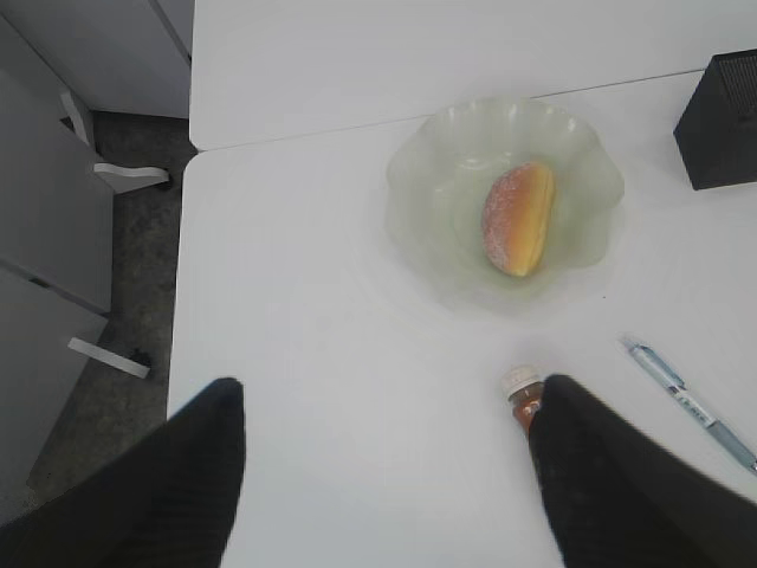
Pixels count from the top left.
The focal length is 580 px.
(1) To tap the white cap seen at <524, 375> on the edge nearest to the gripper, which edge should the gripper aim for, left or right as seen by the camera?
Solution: Left
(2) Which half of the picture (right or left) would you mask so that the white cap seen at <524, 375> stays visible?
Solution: Left
